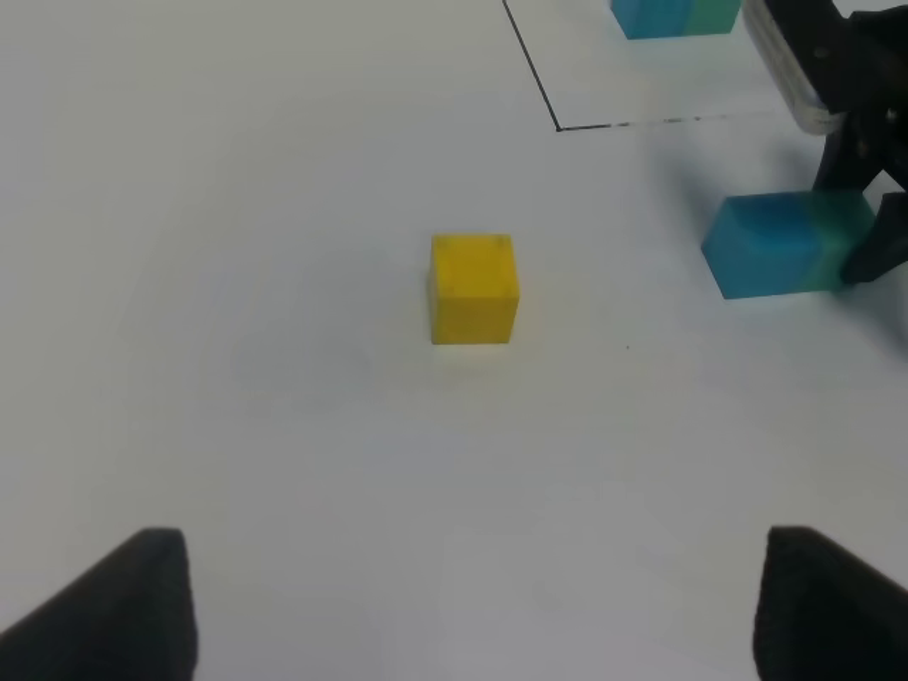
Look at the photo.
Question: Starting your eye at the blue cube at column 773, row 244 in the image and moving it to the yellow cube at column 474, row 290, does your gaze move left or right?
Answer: Left

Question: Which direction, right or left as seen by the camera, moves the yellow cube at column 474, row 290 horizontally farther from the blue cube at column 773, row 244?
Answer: Left

